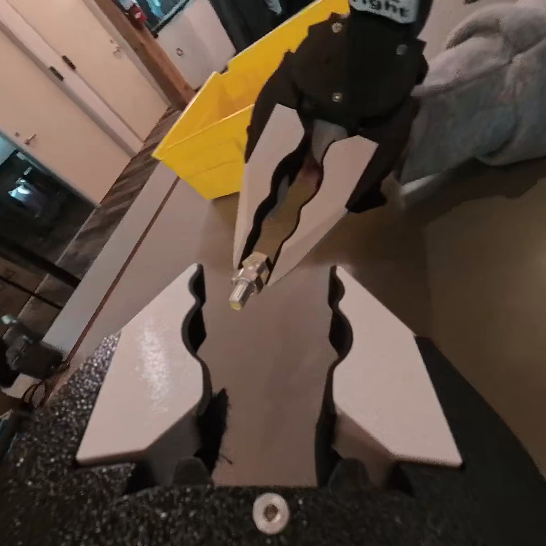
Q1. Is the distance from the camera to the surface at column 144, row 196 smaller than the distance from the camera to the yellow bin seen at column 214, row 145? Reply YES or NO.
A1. NO

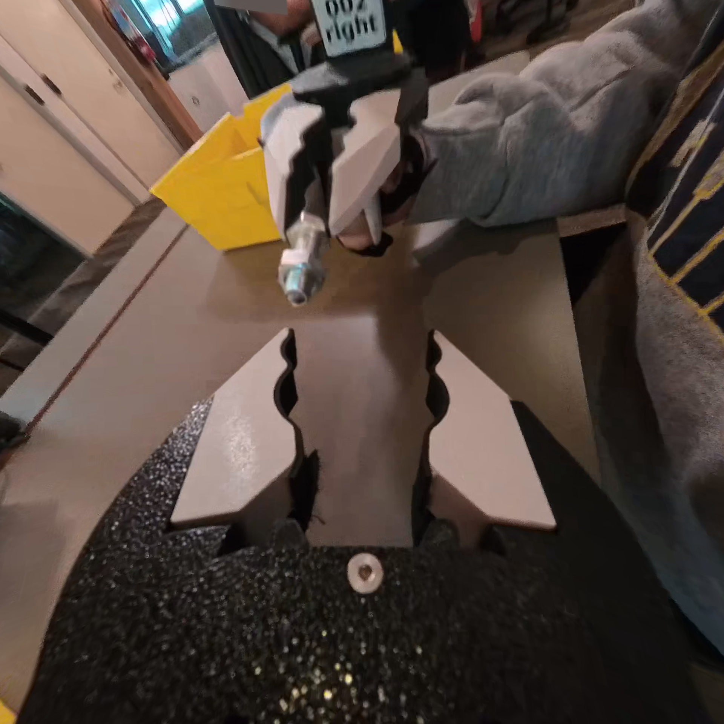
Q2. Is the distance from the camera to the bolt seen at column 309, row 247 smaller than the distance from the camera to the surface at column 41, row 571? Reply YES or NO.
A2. YES

